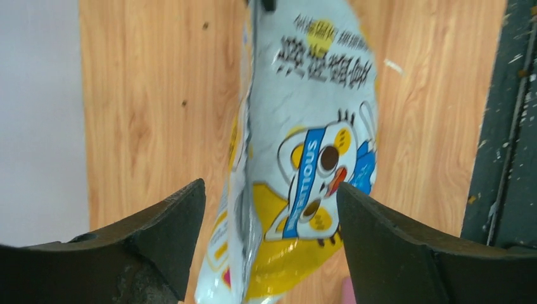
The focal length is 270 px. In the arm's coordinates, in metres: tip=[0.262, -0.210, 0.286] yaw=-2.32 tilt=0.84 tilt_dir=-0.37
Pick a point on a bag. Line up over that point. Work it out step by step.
Bag: pixel (303, 149)
Going straight down, the gripper lands at: (303, 167)
Error right in the picture ≈ -0.001 m
Error up in the picture ≈ 0.014 m
Picture right, in the arm's axes = (cos(yaw), sin(yaw)) = (cos(-2.32), sin(-2.32)) = (-0.681, -0.732)
Picture up, in the arm's axes = (-sin(yaw), cos(yaw)) = (0.732, -0.681)
Move = error right · picture right + error up · picture up = -0.001 · (-0.681, -0.732) + 0.014 · (0.732, -0.681) = (0.011, -0.009) m
Target = tip + move = (0.262, -0.210) + (0.011, -0.009) = (0.273, -0.219) m
Length of the move = √(0.011² + (-0.009)²) = 0.014 m
Lined up already (within 0.02 m)? 0.014 < 0.02, so yes
